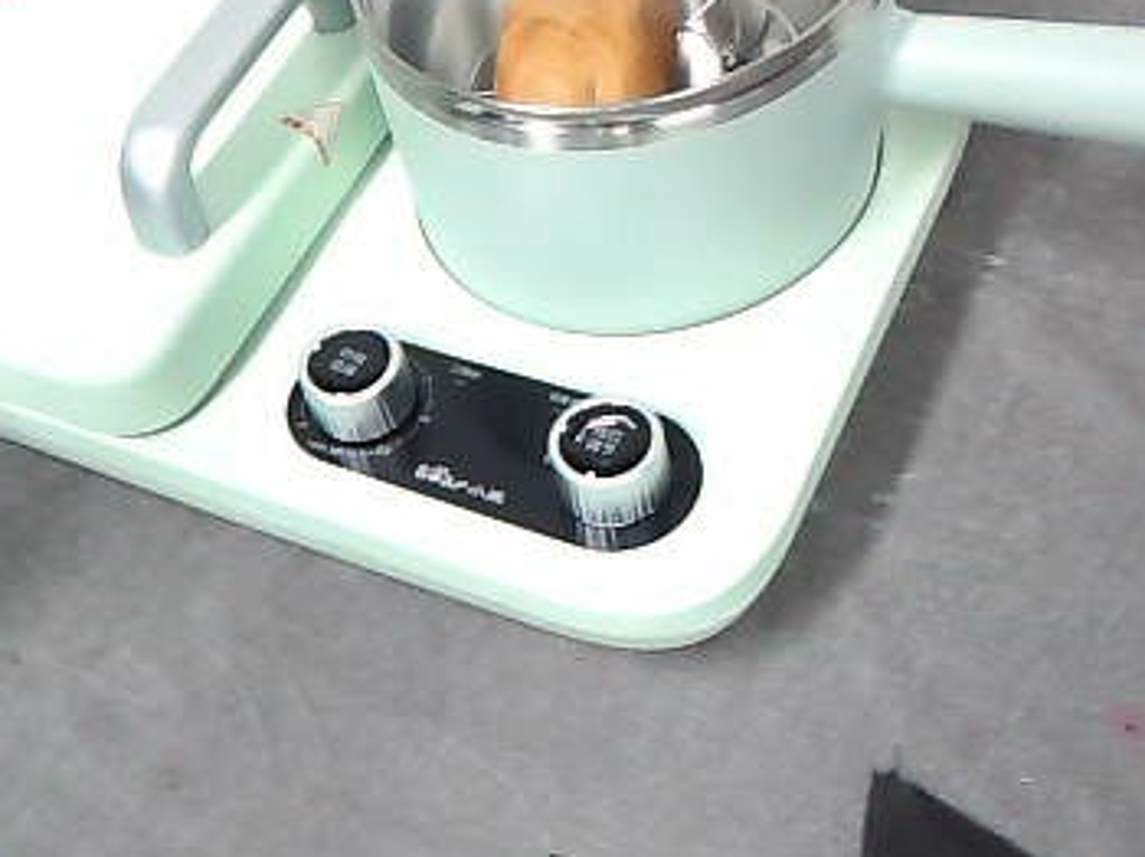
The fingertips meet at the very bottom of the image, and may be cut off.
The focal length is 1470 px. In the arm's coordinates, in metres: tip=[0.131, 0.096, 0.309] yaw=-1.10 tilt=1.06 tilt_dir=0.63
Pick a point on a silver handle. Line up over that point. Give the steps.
Silver handle: pixel (204, 96)
Where the gripper would land: below the image
Offset right in the image ~ -0.112 m
Offset up in the image ~ 0.322 m
Image right, in the arm's axes = (cos(yaw), sin(yaw)) = (cos(-1.10), sin(-1.10)) = (0.454, -0.891)
Image up, in the arm's axes = (-sin(yaw), cos(yaw)) = (0.891, 0.454)
Move = offset right * image right + offset up * image up = -0.112 * (0.454, -0.891) + 0.322 * (0.891, 0.454) = (0.236, 0.246) m
New position = tip + move = (0.131, 0.096) + (0.236, 0.246) = (0.367, 0.342) m
Length of the move = sqrt(0.236**2 + 0.246**2) = 0.341 m
Lined up before moving (within 0.02 m)? 0.341 >= 0.02, so no
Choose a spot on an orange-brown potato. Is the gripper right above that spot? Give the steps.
Orange-brown potato: pixel (587, 17)
Where the gripper would land: below the image
Offset right in the image ~ 0.008 m
Offset up in the image ~ 0.309 m
Image right, in the arm's axes = (cos(yaw), sin(yaw)) = (cos(-1.10), sin(-1.10)) = (0.454, -0.891)
Image up, in the arm's axes = (-sin(yaw), cos(yaw)) = (0.891, 0.454)
Move = offset right * image right + offset up * image up = 0.008 * (0.454, -0.891) + 0.309 * (0.891, 0.454) = (0.279, 0.133) m
New position = tip + move = (0.131, 0.096) + (0.279, 0.133) = (0.410, 0.229) m
Length of the move = sqrt(0.279**2 + 0.133**2) = 0.309 m
Lined up (within 0.02 m)? 0.309 >= 0.02, so no
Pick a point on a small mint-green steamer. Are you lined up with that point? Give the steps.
Small mint-green steamer: pixel (639, 188)
Where the gripper would land: below the image
Offset right in the image ~ 0.016 m
Offset up in the image ~ 0.260 m
Image right, in the arm's axes = (cos(yaw), sin(yaw)) = (cos(-1.10), sin(-1.10)) = (0.454, -0.891)
Image up, in the arm's axes = (-sin(yaw), cos(yaw)) = (0.891, 0.454)
Move = offset right * image right + offset up * image up = 0.016 * (0.454, -0.891) + 0.260 * (0.891, 0.454) = (0.239, 0.104) m
New position = tip + move = (0.131, 0.096) + (0.239, 0.104) = (0.370, 0.200) m
Length of the move = sqrt(0.239**2 + 0.104**2) = 0.261 m
Lined up (within 0.02 m)? 0.261 >= 0.02, so no
